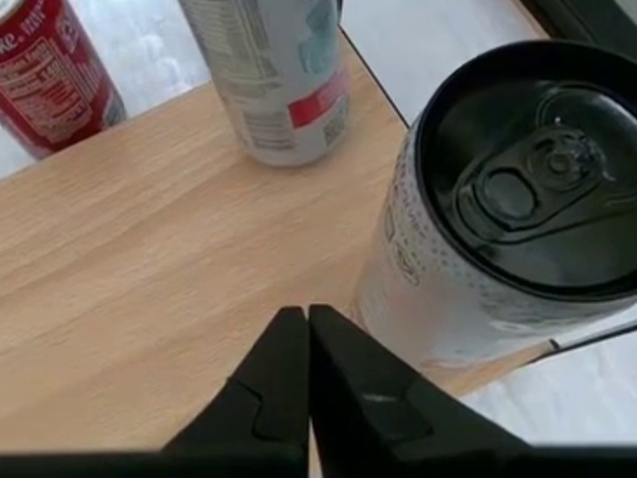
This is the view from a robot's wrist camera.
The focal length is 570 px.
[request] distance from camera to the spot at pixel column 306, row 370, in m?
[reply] 0.077m
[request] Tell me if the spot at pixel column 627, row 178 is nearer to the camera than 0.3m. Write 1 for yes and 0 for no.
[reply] 1
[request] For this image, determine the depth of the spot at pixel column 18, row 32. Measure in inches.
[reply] 8.8in
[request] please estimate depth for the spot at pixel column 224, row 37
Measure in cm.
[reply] 19.4cm
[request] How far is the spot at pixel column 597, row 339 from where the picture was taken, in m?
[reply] 0.304m
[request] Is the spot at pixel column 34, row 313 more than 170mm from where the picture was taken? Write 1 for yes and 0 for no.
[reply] 1
